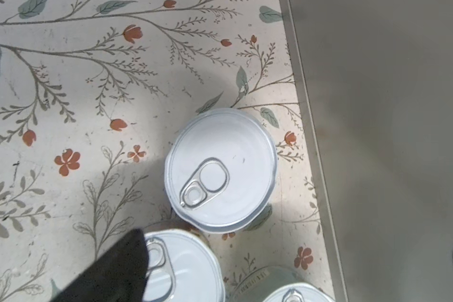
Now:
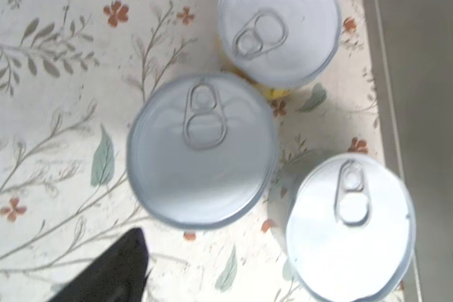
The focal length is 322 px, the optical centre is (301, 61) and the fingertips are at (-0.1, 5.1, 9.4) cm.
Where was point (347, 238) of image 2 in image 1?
out of view
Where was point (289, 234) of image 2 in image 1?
out of view
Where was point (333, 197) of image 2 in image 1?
out of view
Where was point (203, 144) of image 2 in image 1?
[153, 298]
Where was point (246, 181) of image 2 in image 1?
out of view
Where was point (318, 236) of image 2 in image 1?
out of view
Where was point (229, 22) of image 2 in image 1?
[176, 175]
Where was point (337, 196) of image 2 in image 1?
out of view
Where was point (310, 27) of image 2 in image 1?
[249, 168]
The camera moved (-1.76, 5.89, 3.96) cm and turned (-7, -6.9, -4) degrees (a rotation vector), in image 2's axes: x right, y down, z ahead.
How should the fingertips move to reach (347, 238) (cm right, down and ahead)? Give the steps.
Same point in image 1: out of view, so can't triangulate
Depth by eye ~ 17.4 cm
Right of the camera ~ 2.5 cm
Down from the camera ~ 8.9 cm
From the fingertips = (right, down, depth) - fingertips = (2.5, 8.9, 17.4) - (-0.1, 5.1, 9.4) = (2.6, 3.8, 8.0) cm
Between the fingers? no
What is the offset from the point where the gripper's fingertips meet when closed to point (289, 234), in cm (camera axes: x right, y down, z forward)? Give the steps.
Same point in image 1: out of view, so can't triangulate
Depth by eye ~ 16.7 cm
Right of the camera ~ -0.6 cm
Down from the camera ~ 8.4 cm
From the fingertips = (right, down, depth) - fingertips = (-0.6, 8.4, 16.7) - (-0.1, 5.1, 9.4) = (-0.5, 3.3, 7.3) cm
Between the fingers? no
